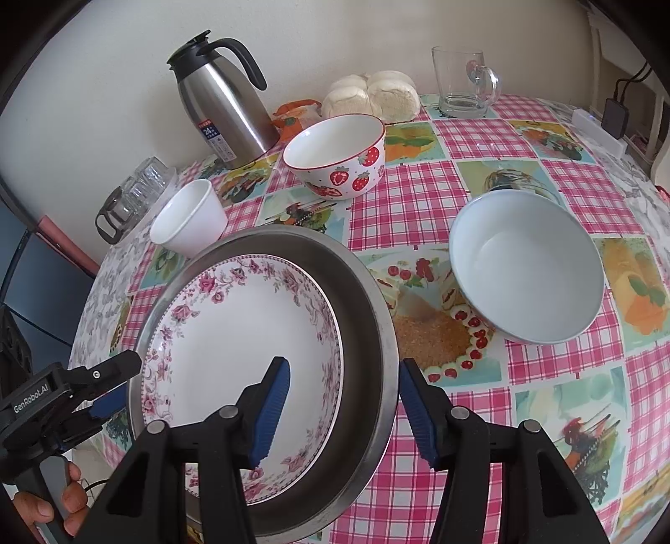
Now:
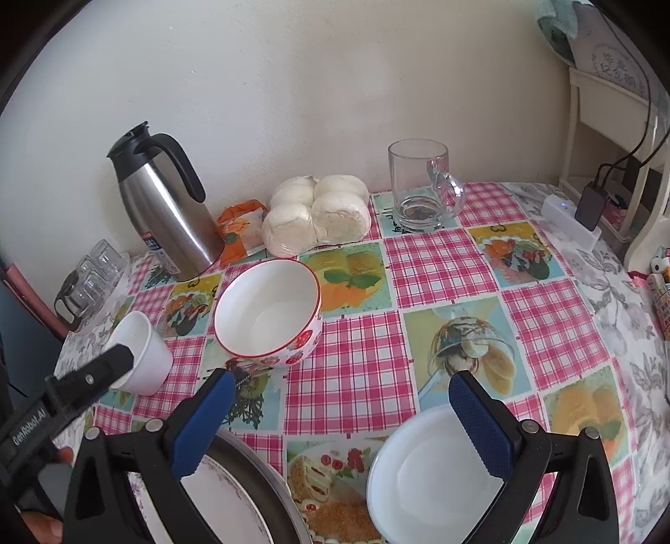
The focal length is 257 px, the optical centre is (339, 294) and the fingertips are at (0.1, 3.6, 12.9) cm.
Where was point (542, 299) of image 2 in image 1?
[577, 172]
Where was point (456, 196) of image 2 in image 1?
[494, 88]
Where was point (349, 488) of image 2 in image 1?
[419, 299]
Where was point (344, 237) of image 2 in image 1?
[397, 116]
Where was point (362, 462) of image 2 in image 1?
[430, 271]
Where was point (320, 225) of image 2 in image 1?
[376, 103]
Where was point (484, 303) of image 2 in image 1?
[527, 164]
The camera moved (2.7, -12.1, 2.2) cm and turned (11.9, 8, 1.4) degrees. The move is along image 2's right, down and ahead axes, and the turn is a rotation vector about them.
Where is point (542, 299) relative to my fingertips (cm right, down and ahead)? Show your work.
Match in image 1: (577, 172)
Lens distortion: too large to triangulate
Depth ≈ 23.5 cm
Right of the camera ≈ 24.1 cm
Down from the camera ≈ 0.5 cm
Offset = (right, down, depth) − fingertips = (24.1, 0.5, 23.5) − (0.1, 3.6, 12.9) = (24.0, -3.1, 10.6) cm
If I closed now, would that point be between the fingertips? no
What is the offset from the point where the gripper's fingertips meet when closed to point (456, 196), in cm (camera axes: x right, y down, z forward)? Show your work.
Match in image 1: (494, 88)
Lens distortion: too large to triangulate
Depth ≈ 26.3 cm
Right of the camera ≈ 13.6 cm
Down from the camera ≈ -11.5 cm
Offset = (right, down, depth) − fingertips = (13.6, -11.5, 26.3) − (0.1, 3.6, 12.9) = (13.5, -15.1, 13.4) cm
If I closed now, would that point be between the fingertips? no
